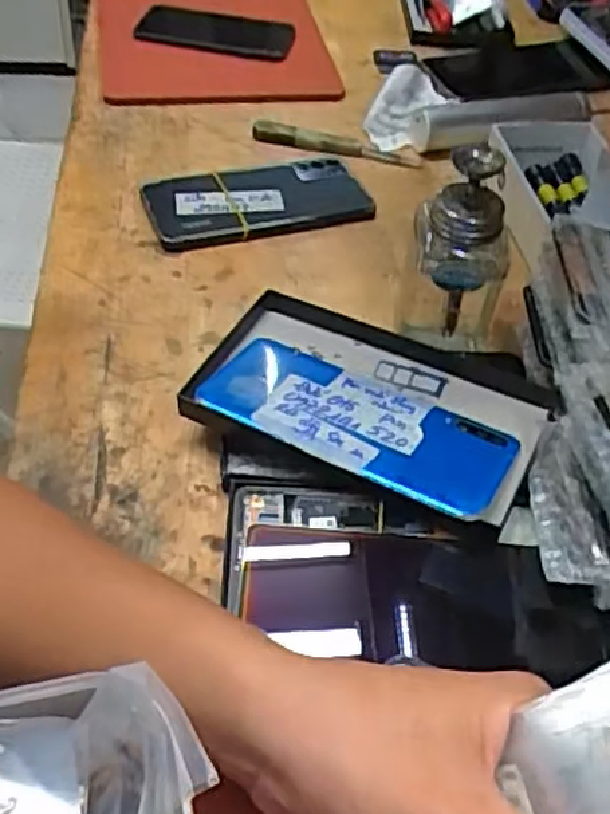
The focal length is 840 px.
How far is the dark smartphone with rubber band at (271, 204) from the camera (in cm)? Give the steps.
Edges: (147, 219), (360, 184)
Physical span: about 15.4 cm
Span in pixels = sqrt((360 - 147)^2 + (219 - 184)^2) = 216 px
Depth = focal length * physical span / span in pixels = 840 * 15.4 / 216 = 59.9 cm
